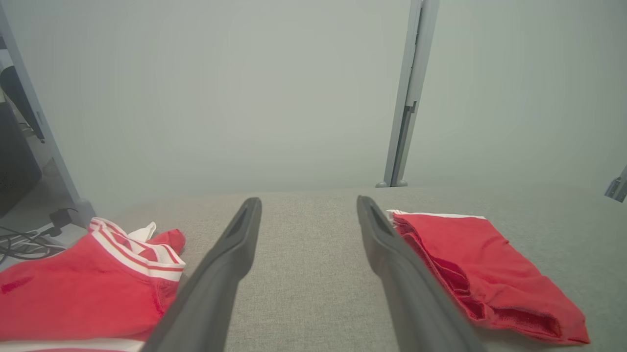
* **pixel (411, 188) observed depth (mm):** 510
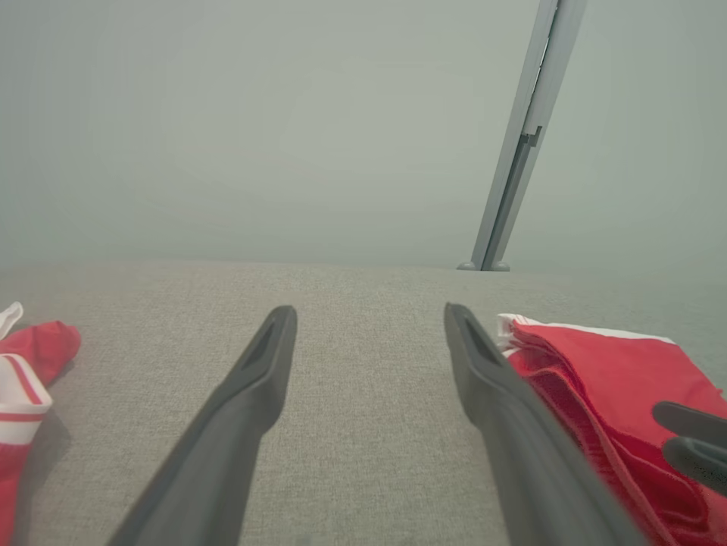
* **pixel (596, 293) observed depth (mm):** 409
